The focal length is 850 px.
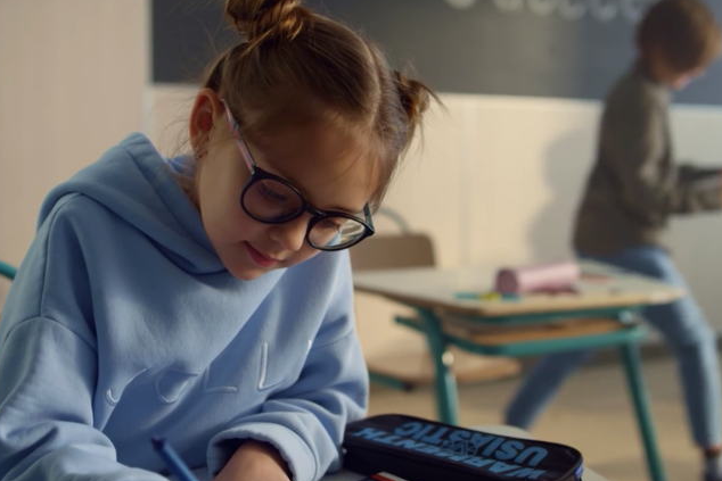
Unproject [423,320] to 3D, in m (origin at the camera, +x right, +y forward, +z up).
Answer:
(0.14, 1.98, -0.19)

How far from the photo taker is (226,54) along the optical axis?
0.79 metres

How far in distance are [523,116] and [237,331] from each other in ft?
9.82

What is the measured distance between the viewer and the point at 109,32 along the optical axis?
219 centimetres

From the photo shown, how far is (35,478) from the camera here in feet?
2.06

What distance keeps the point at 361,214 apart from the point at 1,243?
155 centimetres

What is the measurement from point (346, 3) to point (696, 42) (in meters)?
1.25

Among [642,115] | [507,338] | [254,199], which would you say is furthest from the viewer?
[642,115]

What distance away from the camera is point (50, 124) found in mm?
2129

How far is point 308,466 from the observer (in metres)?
0.75

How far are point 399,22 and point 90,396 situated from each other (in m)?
2.79

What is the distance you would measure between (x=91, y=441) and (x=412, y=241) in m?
1.88

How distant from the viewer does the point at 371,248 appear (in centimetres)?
241

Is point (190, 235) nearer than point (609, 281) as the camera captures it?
Yes

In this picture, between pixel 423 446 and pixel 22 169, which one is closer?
pixel 423 446

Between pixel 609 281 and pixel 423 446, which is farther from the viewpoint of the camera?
pixel 609 281

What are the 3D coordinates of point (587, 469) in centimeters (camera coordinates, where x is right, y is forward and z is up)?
(21, 80, -22)

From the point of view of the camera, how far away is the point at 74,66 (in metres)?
2.15

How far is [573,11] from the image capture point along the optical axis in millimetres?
3773

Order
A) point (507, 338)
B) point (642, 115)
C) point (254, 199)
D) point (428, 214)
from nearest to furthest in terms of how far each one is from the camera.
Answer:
point (254, 199) → point (507, 338) → point (642, 115) → point (428, 214)

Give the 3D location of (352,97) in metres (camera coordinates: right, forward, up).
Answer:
(-0.01, 0.73, 0.12)

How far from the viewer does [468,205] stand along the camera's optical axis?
3.53 meters

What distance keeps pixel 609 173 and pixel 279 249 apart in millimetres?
2079
